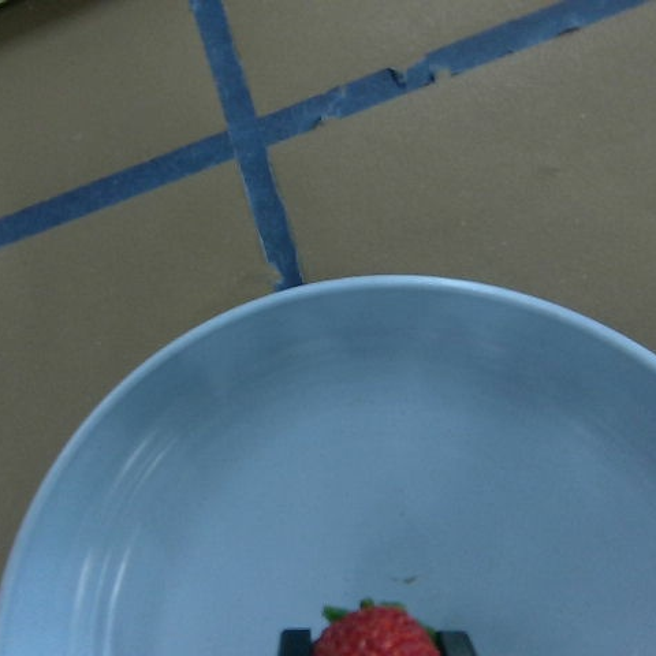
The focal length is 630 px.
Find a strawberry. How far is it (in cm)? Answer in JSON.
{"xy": [381, 629], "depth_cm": 13.1}
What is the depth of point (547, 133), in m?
0.17
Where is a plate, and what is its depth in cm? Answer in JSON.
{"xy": [458, 450], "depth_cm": 16.4}
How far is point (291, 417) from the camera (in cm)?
17.2
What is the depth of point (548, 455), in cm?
15.8
